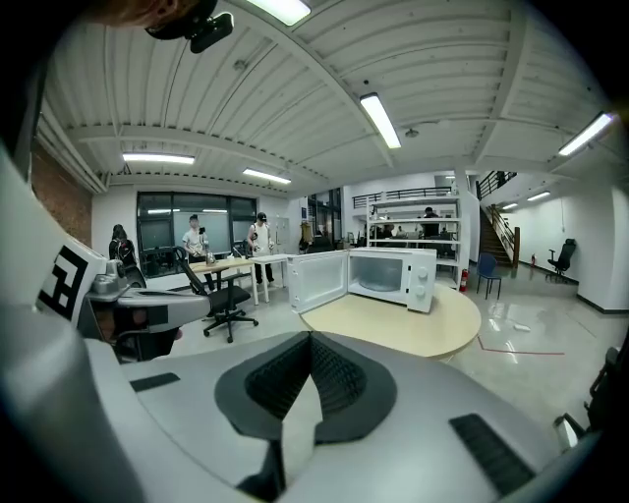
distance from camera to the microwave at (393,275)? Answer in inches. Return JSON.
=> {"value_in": 32.2}
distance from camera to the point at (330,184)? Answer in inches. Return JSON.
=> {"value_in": 160.3}
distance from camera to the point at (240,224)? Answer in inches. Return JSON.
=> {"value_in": 167.8}
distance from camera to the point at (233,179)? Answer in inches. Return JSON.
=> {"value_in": 141.7}
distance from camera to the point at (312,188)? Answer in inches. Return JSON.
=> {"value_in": 174.1}
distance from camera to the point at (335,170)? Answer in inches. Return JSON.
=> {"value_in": 138.2}
